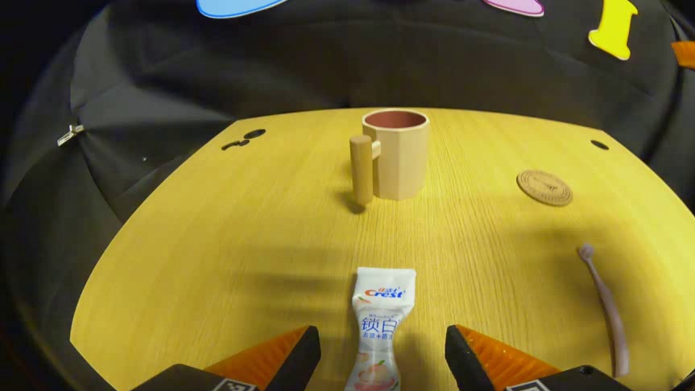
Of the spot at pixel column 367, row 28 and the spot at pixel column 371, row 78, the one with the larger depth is the spot at pixel column 371, row 78.
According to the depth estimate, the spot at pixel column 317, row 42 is 46.1 centimeters from the camera.
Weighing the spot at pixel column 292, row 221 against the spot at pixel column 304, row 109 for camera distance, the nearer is the spot at pixel column 292, row 221.
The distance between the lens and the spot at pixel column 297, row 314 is 19.9 centimeters.
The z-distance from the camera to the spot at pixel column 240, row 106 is 61.0 centimeters.
